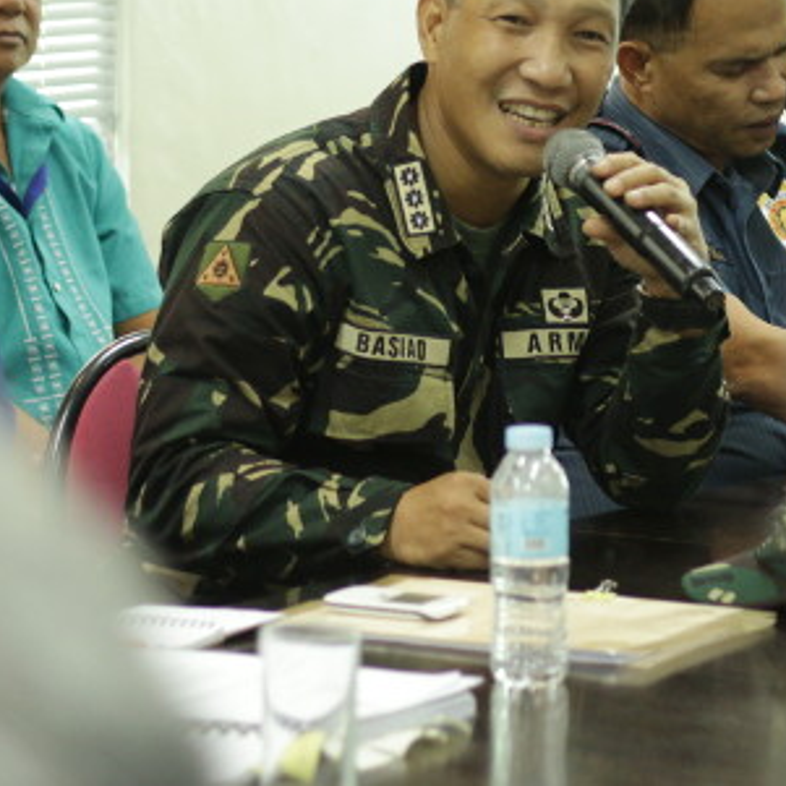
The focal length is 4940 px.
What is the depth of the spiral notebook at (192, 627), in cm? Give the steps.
Endpoints: (126, 614), (272, 619)
True span ~ 12.4 cm
Apparent span = sqrt((272 - 126)**2 + (619 - 614)**2) = 146 px
Depth = focal length * true span / apparent span = 4940 * 12.4 / 146 = 419.6 cm
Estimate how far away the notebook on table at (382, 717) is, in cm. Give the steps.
Endpoints: (163, 683), (480, 683)
True span ~ 23.6 cm
Apparent span = 480 - 163 = 317 px
Depth = focal length * true span / apparent span = 4940 * 23.6 / 317 = 367.8 cm
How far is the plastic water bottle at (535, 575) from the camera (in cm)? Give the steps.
Endpoints: (529, 424), (529, 690)
True span ~ 21.7 cm
Apparent span = 690 - 424 = 266 px
Depth = focal length * true span / apparent span = 4940 * 21.7 / 266 = 403.0 cm
